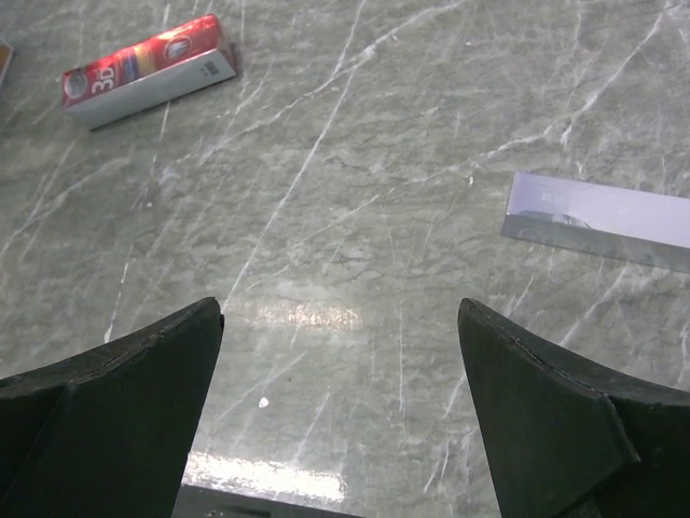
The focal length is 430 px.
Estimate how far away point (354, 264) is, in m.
0.378
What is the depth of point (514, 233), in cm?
34.4
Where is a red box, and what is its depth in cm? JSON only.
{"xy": [188, 58], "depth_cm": 44.4}
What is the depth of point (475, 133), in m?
0.391
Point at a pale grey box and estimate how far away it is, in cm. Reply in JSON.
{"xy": [640, 227], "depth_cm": 29.4}
